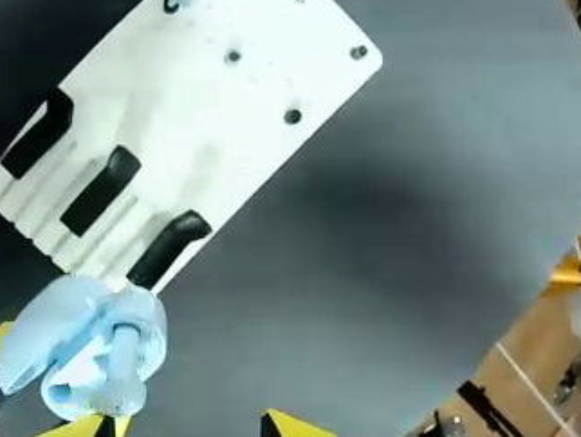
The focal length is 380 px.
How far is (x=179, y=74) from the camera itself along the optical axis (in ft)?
0.827

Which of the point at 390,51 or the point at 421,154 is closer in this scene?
the point at 390,51

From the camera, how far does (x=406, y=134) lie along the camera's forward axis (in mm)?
317

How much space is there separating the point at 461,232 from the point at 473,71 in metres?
0.159

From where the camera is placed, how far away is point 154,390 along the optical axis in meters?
0.288

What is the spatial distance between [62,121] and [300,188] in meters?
0.179

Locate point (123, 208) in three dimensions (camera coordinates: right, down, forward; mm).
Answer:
(-118, -9, 254)

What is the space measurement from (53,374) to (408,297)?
31.1 centimetres

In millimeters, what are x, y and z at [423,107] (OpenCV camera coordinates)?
(121, -100, 318)

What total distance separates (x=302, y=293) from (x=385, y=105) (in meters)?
0.172

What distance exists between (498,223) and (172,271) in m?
0.328

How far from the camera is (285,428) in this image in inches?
3.39

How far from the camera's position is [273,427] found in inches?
3.43

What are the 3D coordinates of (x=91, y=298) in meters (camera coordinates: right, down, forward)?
(-0.054, 0.021, 0.093)

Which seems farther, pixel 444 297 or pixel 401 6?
pixel 444 297

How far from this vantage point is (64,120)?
0.213 meters

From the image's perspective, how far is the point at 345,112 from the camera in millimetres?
298

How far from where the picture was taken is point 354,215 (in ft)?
1.029

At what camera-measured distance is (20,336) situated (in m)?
0.084

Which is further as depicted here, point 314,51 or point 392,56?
point 392,56

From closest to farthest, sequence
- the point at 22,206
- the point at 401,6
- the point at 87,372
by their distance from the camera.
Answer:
the point at 87,372 < the point at 22,206 < the point at 401,6

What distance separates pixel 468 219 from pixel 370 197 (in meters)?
0.116

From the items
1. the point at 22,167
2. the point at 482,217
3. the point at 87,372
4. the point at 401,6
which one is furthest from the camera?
the point at 482,217
